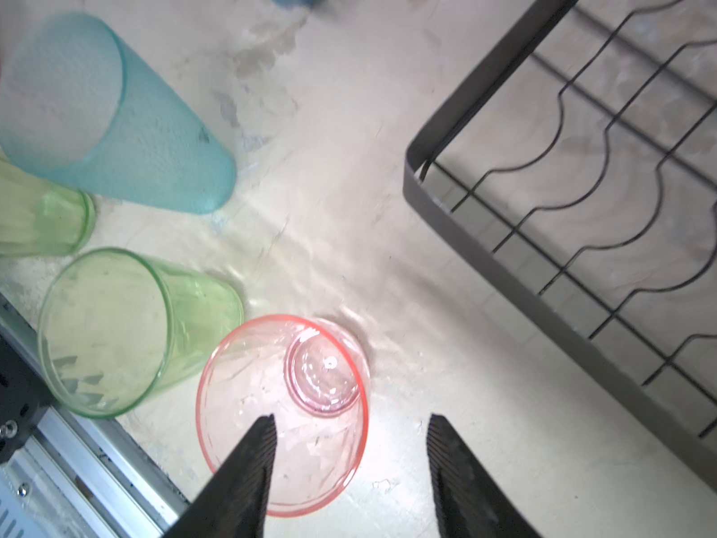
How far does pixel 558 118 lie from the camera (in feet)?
0.697

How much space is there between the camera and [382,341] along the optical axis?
22.7 centimetres

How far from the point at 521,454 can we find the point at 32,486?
0.402 meters

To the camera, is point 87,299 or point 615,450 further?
point 615,450

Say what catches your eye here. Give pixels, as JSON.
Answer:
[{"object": "peach-pink cup", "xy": [252, 372]}]

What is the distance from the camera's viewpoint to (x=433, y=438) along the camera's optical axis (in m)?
0.092

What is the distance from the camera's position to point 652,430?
0.193 meters

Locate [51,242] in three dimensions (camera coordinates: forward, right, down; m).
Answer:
(0.244, -0.256, -0.021)

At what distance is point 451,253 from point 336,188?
101 millimetres

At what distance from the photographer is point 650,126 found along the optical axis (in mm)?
203

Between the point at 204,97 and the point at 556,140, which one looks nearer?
the point at 556,140

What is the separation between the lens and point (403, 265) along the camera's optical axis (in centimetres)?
22.9

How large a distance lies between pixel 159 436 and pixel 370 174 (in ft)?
0.866

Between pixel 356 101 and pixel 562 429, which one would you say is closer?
pixel 562 429

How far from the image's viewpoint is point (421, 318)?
0.224m

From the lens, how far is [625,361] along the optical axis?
0.198m

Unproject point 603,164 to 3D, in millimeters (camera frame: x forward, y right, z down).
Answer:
(206, 163, -65)
